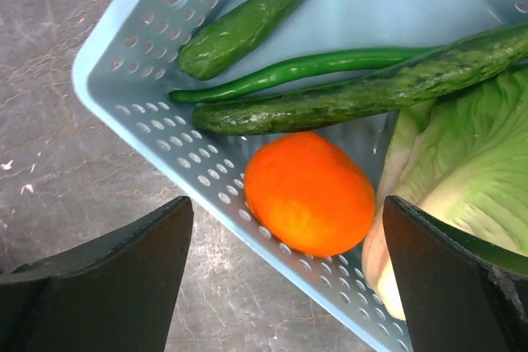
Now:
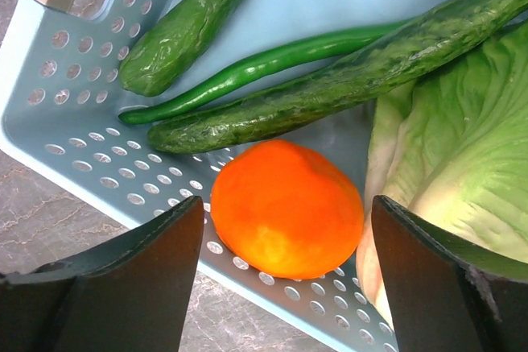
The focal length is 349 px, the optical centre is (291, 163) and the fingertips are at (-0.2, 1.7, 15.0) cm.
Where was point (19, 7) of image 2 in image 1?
out of view
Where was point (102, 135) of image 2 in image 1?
[156, 107]
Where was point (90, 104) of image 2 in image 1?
[150, 78]
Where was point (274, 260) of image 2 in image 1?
[295, 232]
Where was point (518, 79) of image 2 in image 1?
[524, 107]
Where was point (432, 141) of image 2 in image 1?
[444, 151]
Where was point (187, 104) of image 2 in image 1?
[231, 91]
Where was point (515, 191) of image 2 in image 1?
[510, 198]
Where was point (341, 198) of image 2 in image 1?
[358, 190]
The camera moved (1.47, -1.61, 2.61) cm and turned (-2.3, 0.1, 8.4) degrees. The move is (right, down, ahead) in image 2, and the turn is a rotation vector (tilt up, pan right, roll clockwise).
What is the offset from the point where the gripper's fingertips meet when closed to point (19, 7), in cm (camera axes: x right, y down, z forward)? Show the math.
Match in image 1: out of view, so can't triangulate
Depth ≈ 13.7 cm
Right of the camera = (x − centre x) × depth / focal length = (19 − 291) × 13.7 / 349 = -10.7 cm
Down from the camera = (y − centre y) × depth / focal length = (7 − 163) × 13.7 / 349 = -6.1 cm
From the fingertips = (right, down, depth) − fingertips = (-10.7, -6.1, 13.7) − (-0.2, 1.7, 15.0) = (-10.5, -7.8, -1.3) cm
Would the fingertips close on that exact spot? no
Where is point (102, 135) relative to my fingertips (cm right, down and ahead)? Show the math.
Match in image 1: (156, 107)
Lens distortion: small
Without the rotation = (156, 107) rotated by (2.3, -0.1, -8.4) degrees = (147, 113)
Shift in x = 147 − 102 = 45 px
Pixels from centre = 147 − 291 = -144 px
Depth = (focal length × move right − pixels from centre × move ahead) / shift = (349 × 1.47 − (-144) × 2.61) / 45 = (513.03 − (-375.84)) / 45 = 888.87 / 45 = 19.8 cm
Right of the camera = (x − centre x) × depth / focal length = (102 − 291) × 19.8 / 349 = -10.7 cm
Down from the camera = (y − centre y) × depth / focal length = (135 − 163) × 19.8 / 349 = -1.6 cm
From the fingertips = (right, down, depth) − fingertips = (-10.7, -1.6, 19.8) − (-0.2, 1.7, 15.0) = (-10.5, -3.3, 4.8) cm
Would the fingertips close on that exact spot? no
